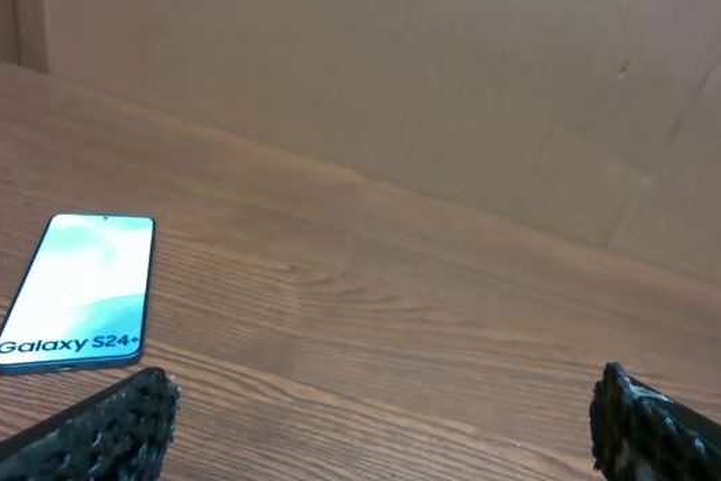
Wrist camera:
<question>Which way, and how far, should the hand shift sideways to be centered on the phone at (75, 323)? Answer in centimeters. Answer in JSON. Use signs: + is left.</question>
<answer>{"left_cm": 19.7}</answer>
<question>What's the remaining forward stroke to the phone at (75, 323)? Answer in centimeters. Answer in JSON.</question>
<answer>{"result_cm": 15.3}</answer>
